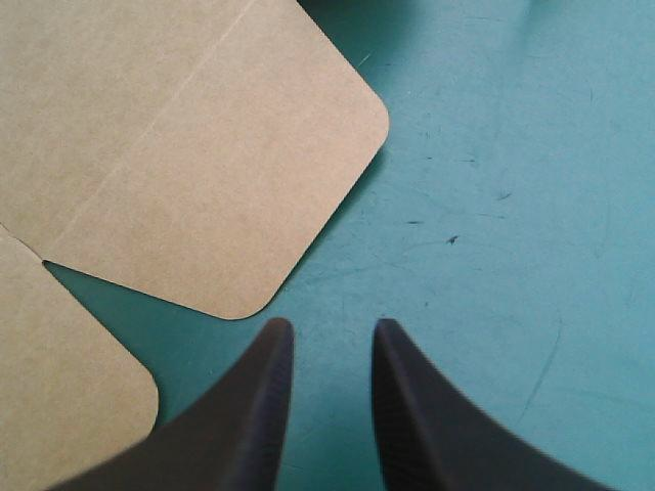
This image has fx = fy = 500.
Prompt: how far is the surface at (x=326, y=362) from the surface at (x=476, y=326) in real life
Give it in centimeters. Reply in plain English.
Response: 6.3 cm

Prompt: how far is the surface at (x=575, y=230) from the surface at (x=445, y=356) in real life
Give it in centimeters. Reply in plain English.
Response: 8.0 cm

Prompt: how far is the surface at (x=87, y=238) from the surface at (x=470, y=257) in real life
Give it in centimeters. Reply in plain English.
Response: 16.7 cm

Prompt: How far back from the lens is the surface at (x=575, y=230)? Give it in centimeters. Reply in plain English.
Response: I'd estimate 22.1 cm.

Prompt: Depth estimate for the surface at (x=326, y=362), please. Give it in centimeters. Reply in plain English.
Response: About 20.5 cm from the camera.

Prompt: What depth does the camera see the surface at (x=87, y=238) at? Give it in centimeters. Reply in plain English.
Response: 22.3 cm, roughly.

